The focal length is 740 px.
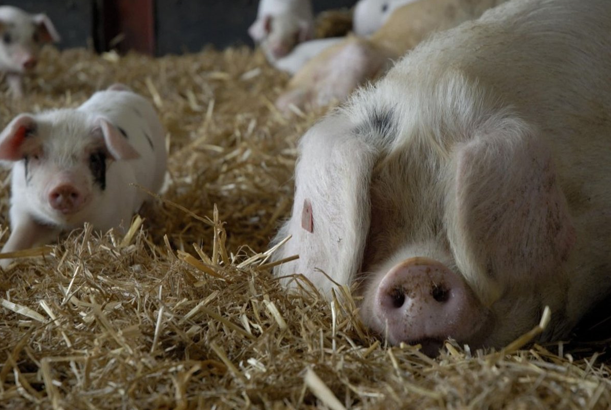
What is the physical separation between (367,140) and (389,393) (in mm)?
675

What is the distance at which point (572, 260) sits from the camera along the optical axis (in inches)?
65.7

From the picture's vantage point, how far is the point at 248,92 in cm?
515

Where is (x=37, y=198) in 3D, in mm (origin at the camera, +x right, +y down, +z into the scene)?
(-830, -20, 2282)

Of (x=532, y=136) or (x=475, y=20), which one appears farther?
(x=475, y=20)

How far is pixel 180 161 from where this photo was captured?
3579mm

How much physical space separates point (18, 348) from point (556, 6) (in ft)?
5.44

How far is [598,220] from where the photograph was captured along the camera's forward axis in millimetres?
1730

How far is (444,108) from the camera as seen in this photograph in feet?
5.49

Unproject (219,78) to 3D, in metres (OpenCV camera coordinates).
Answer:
(-0.64, -0.95, 5.55)

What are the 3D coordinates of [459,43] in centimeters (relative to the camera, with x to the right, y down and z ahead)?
(41, -43, 197)

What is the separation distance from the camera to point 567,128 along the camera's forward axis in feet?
5.81

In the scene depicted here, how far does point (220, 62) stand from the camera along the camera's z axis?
6.09 meters

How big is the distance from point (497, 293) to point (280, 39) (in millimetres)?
4993

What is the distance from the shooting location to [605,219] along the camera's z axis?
5.70 ft

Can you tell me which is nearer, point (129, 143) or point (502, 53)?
point (502, 53)

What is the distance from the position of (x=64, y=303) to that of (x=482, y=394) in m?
0.98

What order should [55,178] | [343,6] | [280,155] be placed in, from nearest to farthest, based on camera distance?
1. [55,178]
2. [280,155]
3. [343,6]

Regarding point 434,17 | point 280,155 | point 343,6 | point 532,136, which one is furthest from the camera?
point 343,6

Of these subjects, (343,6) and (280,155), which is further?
(343,6)

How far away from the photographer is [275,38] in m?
6.27

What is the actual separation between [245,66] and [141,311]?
4567 mm

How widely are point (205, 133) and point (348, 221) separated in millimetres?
2463
